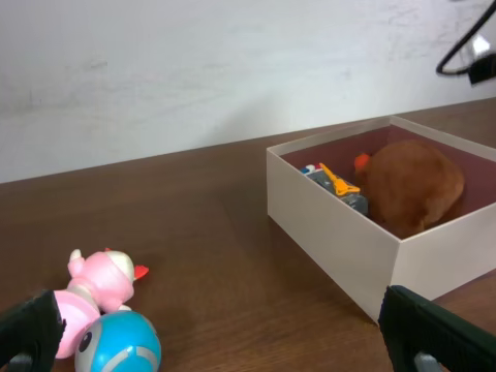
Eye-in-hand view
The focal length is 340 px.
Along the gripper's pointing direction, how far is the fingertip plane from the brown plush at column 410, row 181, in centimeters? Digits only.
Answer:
23
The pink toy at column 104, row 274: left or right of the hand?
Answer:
left
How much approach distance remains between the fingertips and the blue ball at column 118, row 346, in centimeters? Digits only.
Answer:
8
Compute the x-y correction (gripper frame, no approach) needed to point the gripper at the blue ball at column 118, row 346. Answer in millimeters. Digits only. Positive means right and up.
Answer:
[-69, -119]
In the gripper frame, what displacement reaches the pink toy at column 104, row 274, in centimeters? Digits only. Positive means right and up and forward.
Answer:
[-11, -13, 17]
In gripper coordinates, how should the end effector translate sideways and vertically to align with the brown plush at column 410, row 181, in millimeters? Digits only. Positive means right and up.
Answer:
[187, -70]
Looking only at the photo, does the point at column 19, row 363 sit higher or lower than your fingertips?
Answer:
Lower.
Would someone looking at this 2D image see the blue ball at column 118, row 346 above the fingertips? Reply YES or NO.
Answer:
NO.
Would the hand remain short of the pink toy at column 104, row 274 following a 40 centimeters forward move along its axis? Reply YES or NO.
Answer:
NO.
